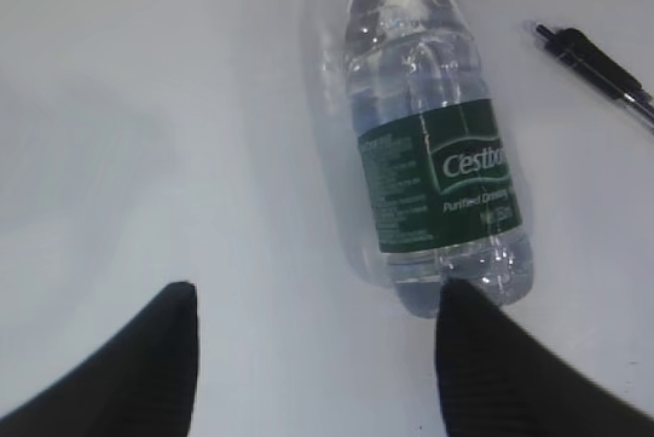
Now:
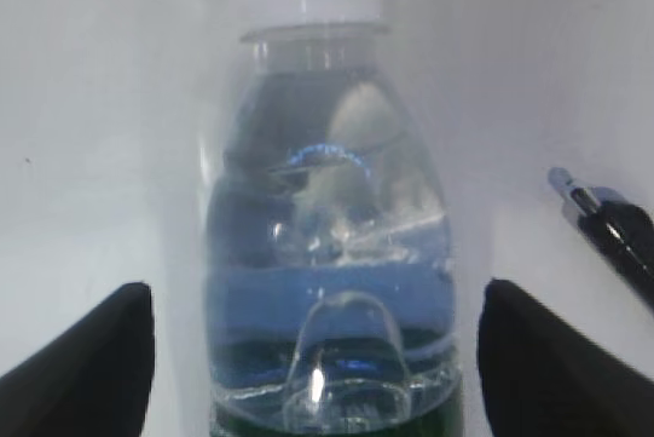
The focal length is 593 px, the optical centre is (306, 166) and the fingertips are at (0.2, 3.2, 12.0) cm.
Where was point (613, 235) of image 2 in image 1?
[562, 46]
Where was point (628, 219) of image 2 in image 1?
[570, 36]
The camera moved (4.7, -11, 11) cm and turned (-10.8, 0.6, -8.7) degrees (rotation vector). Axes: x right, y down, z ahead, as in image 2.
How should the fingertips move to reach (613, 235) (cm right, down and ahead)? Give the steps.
Match in image 1: (562, 46)
Lens distortion: small
Without the rotation = (562, 46) rotated by (10.8, -0.6, 8.7) degrees = (592, -32)
Parallax in y = -32 − 235 = -267 px
Pixels from centre = -32 − 166 = -198 px
Depth = (focal length × move down − pixels from centre × move ahead) / parallax = (593 × (-11) − (-198) × 11) / (-267) = (-6523 − (-2178)) / (-267) = -4345 / (-267) = 16.3 cm
Right of the camera = (x − centre x) × depth / focal length = (613 − 306) × 16.3 / 593 = 8.4 cm
Down from the camera = (y − centre y) × depth / focal length = (235 − 166) × 16.3 / 593 = 1.9 cm
Offset = (right, down, depth) − fingertips = (8.4, 1.9, 16.3) − (0.2, 3.2, 12.0) = (8.2, -1.3, 4.3) cm
Would closing now pinch that exact spot? no
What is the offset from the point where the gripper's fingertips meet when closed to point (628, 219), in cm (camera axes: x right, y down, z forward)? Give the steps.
Match in image 1: (570, 36)
Lens distortion: small
Without the rotation = (570, 36) rotated by (10.8, -0.6, 8.7) degrees = (603, -42)
Parallax in y = -42 − 219 = -261 px
Pixels from centre = -42 − 166 = -208 px
Depth = (focal length × move down − pixels from centre × move ahead) / parallax = (593 × (-11) − (-208) × 11) / (-261) = (-6523 − (-2288)) / (-261) = -4235 / (-261) = 16.2 cm
Right of the camera = (x − centre x) × depth / focal length = (628 − 306) × 16.2 / 593 = 8.8 cm
Down from the camera = (y − centre y) × depth / focal length = (219 − 166) × 16.2 / 593 = 1.4 cm
Offset = (right, down, depth) − fingertips = (8.8, 1.4, 16.2) − (0.2, 3.2, 12.0) = (8.6, -1.8, 4.2) cm
Would closing now pinch that exact spot? no
